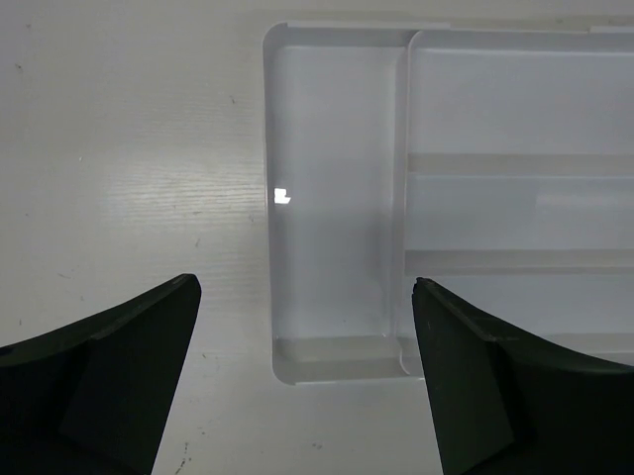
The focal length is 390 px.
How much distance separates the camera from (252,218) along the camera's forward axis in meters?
0.326

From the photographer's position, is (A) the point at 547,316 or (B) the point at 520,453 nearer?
(B) the point at 520,453

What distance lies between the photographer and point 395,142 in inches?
12.61

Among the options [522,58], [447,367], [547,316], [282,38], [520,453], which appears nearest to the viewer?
[520,453]

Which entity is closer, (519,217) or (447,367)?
(447,367)

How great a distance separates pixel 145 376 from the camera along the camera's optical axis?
105 millimetres

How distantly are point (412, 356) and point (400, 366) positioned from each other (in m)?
0.022

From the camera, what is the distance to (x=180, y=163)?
0.318m

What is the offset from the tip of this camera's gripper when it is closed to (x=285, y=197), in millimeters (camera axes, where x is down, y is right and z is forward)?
(-53, -20, 173)

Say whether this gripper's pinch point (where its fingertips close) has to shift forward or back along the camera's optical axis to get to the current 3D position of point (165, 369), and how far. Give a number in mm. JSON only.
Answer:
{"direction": "back", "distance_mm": 31}

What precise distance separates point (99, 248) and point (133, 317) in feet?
0.862

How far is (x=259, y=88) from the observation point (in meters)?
0.313

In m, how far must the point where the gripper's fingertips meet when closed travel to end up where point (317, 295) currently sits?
0.188

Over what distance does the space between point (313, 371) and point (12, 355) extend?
267mm

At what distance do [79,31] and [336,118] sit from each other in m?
0.212

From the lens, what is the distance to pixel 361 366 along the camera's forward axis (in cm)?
32.7

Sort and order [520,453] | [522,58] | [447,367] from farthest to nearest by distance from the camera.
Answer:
[522,58] → [447,367] → [520,453]

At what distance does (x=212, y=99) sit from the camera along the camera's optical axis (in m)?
0.312

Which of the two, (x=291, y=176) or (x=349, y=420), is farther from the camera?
(x=349, y=420)

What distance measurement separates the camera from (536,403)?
2.48 inches

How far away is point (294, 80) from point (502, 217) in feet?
0.682

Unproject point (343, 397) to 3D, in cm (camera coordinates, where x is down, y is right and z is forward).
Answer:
(14.1, 2.3, 34.9)

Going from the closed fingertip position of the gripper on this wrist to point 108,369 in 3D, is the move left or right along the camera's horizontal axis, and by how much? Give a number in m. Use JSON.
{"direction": "left", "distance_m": 0.041}

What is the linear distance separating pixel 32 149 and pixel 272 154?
0.638 feet

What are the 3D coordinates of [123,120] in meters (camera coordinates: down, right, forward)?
(-0.098, -0.156, 0.311)

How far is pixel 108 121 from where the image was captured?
311mm

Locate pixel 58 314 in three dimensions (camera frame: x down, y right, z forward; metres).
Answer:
(0.063, -0.221, 0.329)
